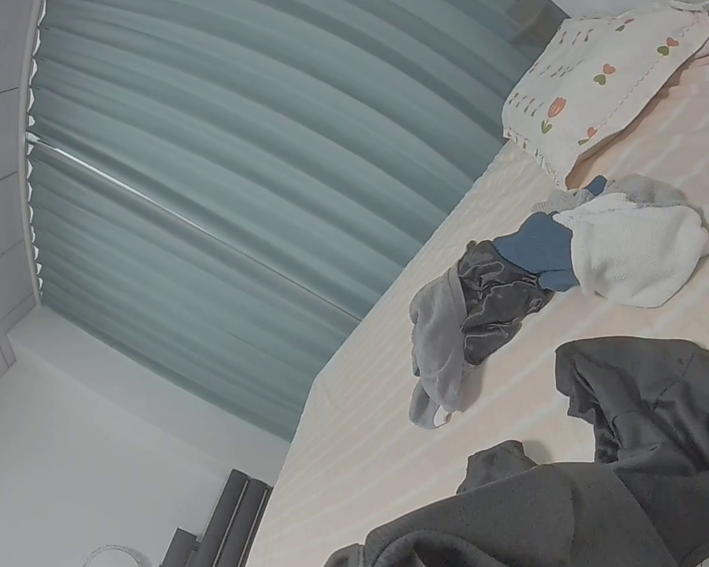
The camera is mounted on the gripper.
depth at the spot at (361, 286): 1.91 m
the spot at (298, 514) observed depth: 0.86 m
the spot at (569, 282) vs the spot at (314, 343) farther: the spot at (314, 343)
